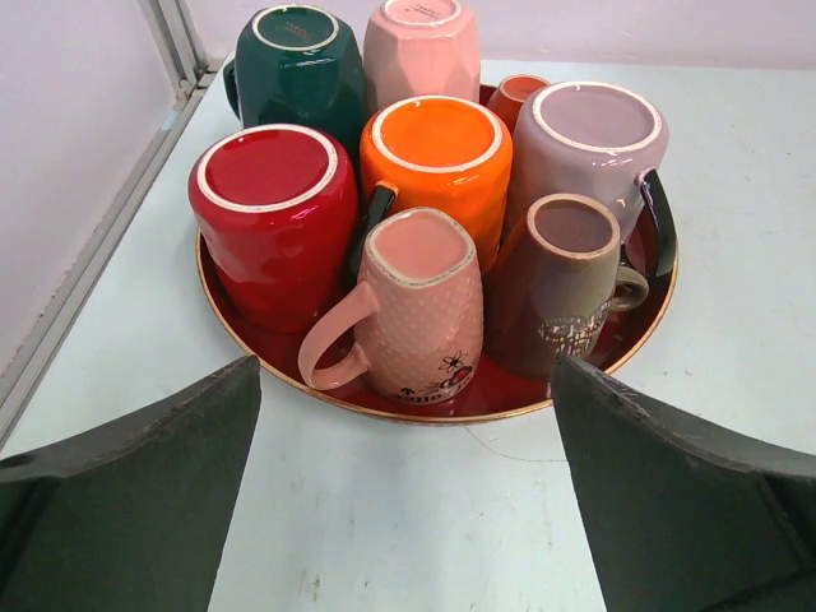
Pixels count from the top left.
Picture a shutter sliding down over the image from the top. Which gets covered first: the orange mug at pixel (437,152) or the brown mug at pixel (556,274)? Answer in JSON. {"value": "the orange mug"}
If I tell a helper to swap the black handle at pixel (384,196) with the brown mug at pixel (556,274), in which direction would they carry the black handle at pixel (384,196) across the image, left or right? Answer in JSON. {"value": "right"}
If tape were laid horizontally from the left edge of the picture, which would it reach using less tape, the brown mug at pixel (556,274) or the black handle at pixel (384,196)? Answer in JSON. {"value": "the black handle"}
